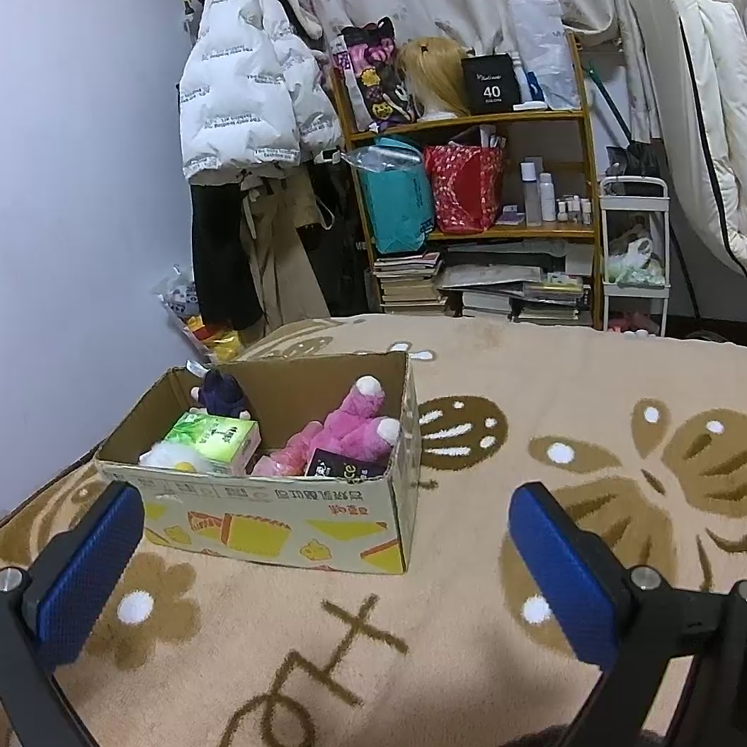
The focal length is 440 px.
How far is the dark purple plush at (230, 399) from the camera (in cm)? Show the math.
True size ~ 5.2 cm
Endpoints: (200, 383), (249, 410)
Size in pixels = sqrt((249 - 200)**2 + (410 - 383)**2) = 56 px
Depth = focal length * true size / size in pixels = 440 * 5.2 / 56 = 40.9 cm
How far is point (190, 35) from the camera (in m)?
1.259
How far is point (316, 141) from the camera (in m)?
1.063
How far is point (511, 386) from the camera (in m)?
0.460
